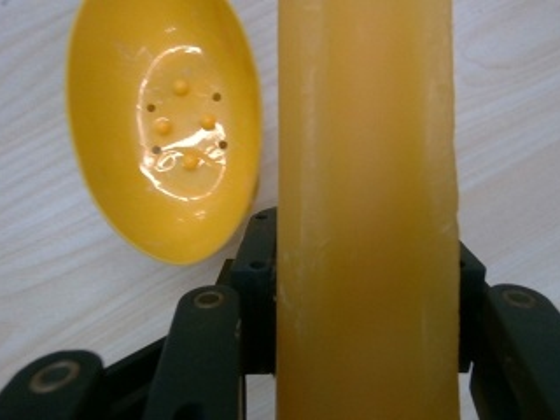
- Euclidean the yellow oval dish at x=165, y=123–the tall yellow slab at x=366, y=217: 13.1 cm.
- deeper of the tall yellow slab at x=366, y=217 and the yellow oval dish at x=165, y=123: The yellow oval dish.
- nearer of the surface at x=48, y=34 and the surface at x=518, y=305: The surface at x=518, y=305.
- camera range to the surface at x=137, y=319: 20.5 cm.
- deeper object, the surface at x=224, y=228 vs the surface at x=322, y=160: The surface at x=224, y=228.
